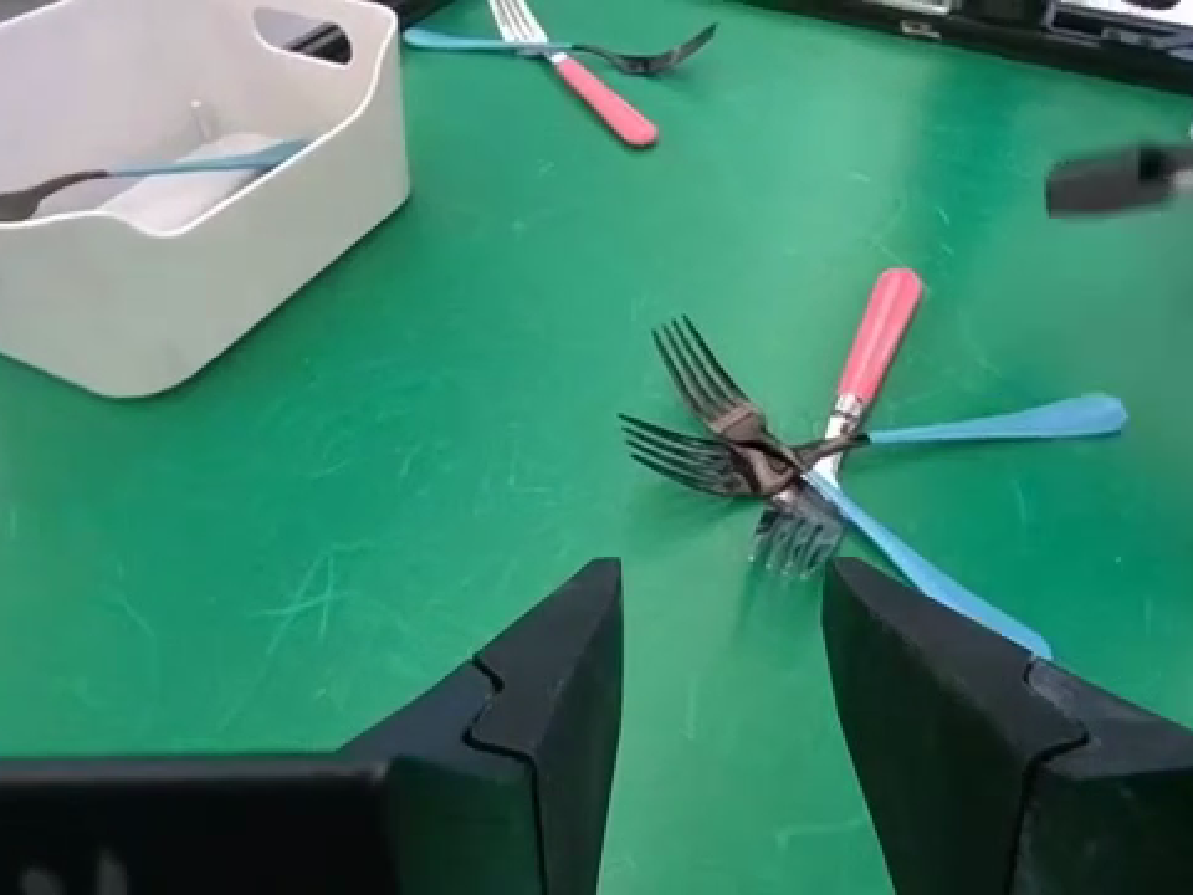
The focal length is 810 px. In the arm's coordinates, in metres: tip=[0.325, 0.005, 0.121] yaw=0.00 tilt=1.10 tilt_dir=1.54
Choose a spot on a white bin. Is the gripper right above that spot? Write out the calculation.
White bin: pixel (100, 294)
Going straight down, the gripper lands at: (661, 871)
Gap right in the picture ≈ -0.190 m
Gap up in the picture ≈ 0.160 m
Picture right, in the arm's axes = (cos(yaw), sin(yaw)) = (cos(0.00), sin(0.00)) = (1.000, 0.000)
Picture up, in the arm's axes = (-sin(yaw), cos(yaw)) = (0.000, 1.000)
Move = gap right × picture right + gap up × picture up = -0.190 × (1.000, 0.000) + 0.160 × (0.000, 1.000) = (-0.190, 0.160) m
Target = tip + move = (0.325, 0.005) + (-0.190, 0.160) = (0.135, 0.165) m
Length of the move = √((-0.190)² + 0.160²) = 0.248 m
Lined up (within 0.02 m)? 0.248 ≥ 0.02, so no
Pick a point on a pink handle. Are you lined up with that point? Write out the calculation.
Pink handle: pixel (635, 128)
Going straight down, the gripper lands at: (661, 871)
Gap right in the picture ≈ -0.013 m
Gap up in the picture ≈ 0.372 m
Picture right, in the arm's axes = (cos(yaw), sin(yaw)) = (cos(0.00), sin(0.00)) = (1.000, 0.000)
Picture up, in the arm's axes = (-sin(yaw), cos(yaw)) = (0.000, 1.000)
Move = gap right × picture right + gap up × picture up = -0.013 × (1.000, 0.000) + 0.372 × (0.000, 1.000) = (-0.013, 0.372) m
Target = tip + move = (0.325, 0.005) + (-0.013, 0.372) = (0.312, 0.377) m
Length of the move = √((-0.013)² + 0.372²) = 0.372 m
Lined up (within 0.02 m)? 0.372 ≥ 0.02, so no
